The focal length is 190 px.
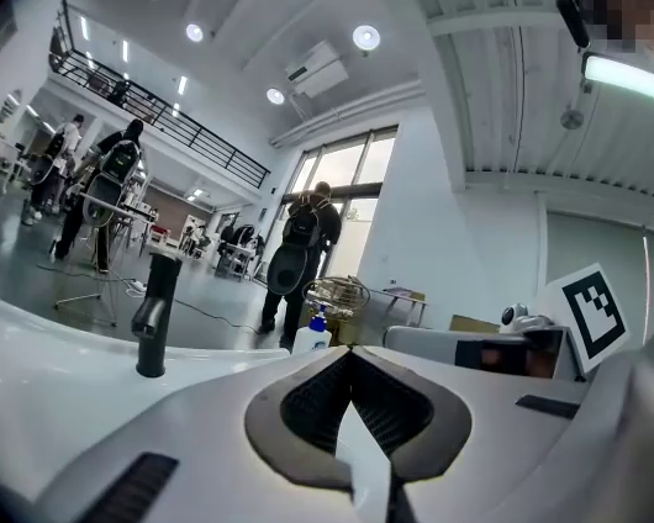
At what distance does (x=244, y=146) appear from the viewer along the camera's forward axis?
5157mm

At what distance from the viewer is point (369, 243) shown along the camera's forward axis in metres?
2.758

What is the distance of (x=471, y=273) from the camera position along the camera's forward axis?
1.759 meters

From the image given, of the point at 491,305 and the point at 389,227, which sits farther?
the point at 389,227

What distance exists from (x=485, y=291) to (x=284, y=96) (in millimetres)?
6117

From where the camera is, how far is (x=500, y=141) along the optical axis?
1.246 metres

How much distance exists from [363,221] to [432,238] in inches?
56.72

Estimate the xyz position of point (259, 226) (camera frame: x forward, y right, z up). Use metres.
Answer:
(5.085, -1.888, 0.971)

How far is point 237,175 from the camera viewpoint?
5.117 m

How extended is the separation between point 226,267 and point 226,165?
3.105 m

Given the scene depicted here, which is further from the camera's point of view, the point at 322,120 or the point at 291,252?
the point at 322,120

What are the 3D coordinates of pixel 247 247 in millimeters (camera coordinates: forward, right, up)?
(4533, -1989, 344)

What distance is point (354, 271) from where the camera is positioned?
123.77 inches

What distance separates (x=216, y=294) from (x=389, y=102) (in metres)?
4.828

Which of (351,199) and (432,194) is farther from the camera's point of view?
(351,199)

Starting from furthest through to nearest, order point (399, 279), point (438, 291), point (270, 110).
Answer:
point (270, 110) > point (399, 279) > point (438, 291)

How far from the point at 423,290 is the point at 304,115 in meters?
5.574

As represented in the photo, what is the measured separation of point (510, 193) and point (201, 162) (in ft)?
21.497

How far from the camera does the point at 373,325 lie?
218.8 centimetres

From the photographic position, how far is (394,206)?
8.664 ft

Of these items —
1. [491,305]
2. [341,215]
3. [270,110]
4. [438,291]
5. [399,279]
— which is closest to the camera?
[491,305]

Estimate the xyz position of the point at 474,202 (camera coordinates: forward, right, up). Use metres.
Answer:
(1.870, 1.846, 0.742)

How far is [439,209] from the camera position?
217.2 cm
